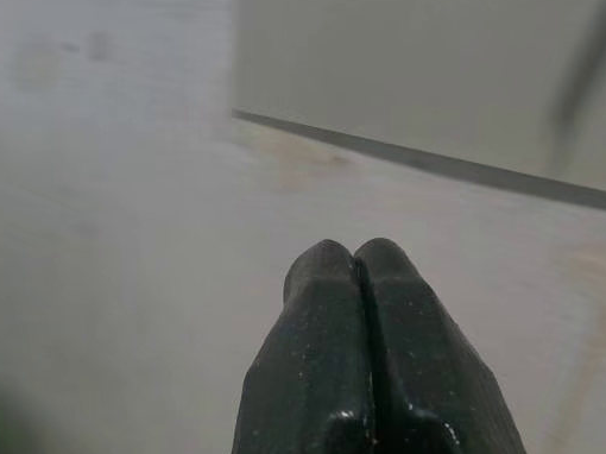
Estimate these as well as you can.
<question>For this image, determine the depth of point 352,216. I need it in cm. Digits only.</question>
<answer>32.2</answer>
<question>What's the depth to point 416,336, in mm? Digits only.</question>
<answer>65</answer>
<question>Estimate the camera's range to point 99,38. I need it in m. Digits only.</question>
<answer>0.407</answer>
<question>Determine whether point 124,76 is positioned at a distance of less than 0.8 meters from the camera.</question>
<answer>Yes</answer>
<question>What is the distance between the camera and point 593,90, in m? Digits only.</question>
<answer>0.226</answer>
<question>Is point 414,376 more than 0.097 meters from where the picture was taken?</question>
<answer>No</answer>
